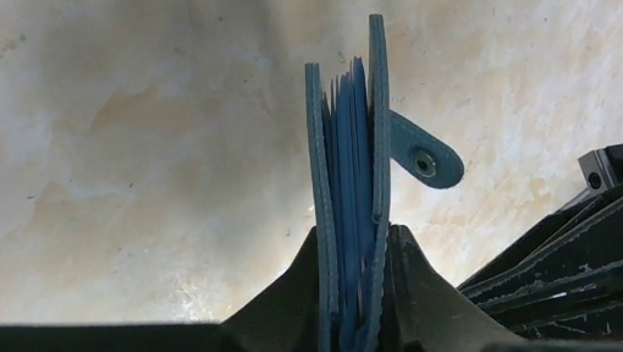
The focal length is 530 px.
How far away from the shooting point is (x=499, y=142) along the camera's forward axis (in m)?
0.321

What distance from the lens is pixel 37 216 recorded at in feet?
0.510

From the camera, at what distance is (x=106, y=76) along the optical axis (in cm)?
15.3

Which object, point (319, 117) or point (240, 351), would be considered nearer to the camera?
point (240, 351)

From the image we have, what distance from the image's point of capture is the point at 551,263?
127mm

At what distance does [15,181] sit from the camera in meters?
0.148

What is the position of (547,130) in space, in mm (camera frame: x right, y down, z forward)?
(170, -33, 363)

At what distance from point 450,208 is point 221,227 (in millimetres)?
159

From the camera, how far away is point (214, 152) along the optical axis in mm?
186

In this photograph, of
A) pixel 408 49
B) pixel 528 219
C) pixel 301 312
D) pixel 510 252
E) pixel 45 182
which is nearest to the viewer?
pixel 301 312

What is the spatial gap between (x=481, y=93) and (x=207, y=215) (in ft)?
0.566

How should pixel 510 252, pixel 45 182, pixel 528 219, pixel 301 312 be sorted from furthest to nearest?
pixel 528 219, pixel 510 252, pixel 45 182, pixel 301 312

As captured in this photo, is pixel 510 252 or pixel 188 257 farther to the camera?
pixel 188 257

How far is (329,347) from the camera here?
85 millimetres

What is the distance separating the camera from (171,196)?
182mm

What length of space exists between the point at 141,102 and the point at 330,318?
0.329 ft

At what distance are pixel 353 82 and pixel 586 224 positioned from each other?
0.068 m

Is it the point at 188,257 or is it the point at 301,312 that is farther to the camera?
the point at 188,257

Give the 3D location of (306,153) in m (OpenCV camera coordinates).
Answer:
(-0.002, -0.009, 0.215)

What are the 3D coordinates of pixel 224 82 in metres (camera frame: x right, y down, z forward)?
(-0.029, -0.031, 0.179)

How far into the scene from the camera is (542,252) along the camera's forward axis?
12.9 centimetres

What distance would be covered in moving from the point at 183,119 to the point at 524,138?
25.1 centimetres
